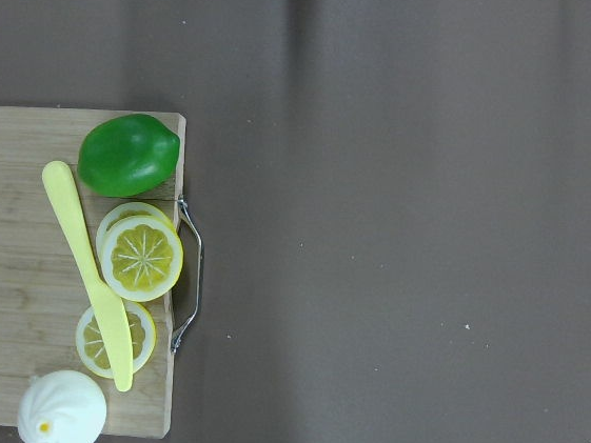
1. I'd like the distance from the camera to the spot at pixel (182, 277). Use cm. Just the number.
37.1
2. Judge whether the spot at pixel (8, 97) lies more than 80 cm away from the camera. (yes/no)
no
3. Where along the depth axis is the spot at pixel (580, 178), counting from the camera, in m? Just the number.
0.362
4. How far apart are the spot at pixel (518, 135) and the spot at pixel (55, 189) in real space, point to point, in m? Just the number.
0.344
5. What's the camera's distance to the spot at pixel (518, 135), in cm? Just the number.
36.4
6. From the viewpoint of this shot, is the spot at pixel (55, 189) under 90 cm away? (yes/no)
yes
